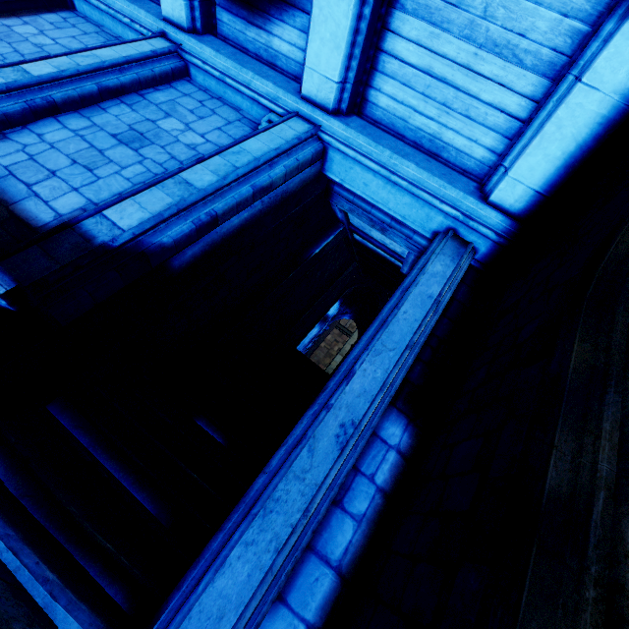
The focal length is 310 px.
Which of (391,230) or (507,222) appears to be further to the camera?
(391,230)

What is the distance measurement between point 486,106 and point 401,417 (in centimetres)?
415

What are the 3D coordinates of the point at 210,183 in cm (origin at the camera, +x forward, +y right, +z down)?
(383, -126, -160)

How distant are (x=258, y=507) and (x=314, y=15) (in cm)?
576

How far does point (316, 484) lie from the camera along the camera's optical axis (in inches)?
102

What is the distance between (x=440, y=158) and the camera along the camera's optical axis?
489cm

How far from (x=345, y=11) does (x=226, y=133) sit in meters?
2.31

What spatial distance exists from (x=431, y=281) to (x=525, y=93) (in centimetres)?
253

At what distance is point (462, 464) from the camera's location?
97.1 inches

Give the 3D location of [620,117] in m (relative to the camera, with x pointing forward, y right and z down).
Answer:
(3.18, 3.10, -1.99)

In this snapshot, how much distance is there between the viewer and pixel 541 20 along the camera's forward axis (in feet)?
11.2

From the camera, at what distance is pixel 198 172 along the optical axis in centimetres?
389

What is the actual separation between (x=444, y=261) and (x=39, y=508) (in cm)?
490

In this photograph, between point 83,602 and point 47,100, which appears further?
point 47,100

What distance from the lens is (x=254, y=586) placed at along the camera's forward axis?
7.18 feet

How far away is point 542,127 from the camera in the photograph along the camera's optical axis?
364 cm

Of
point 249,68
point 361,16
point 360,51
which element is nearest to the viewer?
point 361,16

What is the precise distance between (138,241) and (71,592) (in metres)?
2.85

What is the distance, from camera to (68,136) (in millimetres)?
4348

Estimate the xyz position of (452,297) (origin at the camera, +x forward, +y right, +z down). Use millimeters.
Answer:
(4531, 1990, -248)

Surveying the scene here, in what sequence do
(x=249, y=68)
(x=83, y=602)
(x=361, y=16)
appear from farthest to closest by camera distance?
1. (x=249, y=68)
2. (x=361, y=16)
3. (x=83, y=602)

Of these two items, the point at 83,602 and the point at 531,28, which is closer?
the point at 83,602

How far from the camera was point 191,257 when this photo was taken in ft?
12.6
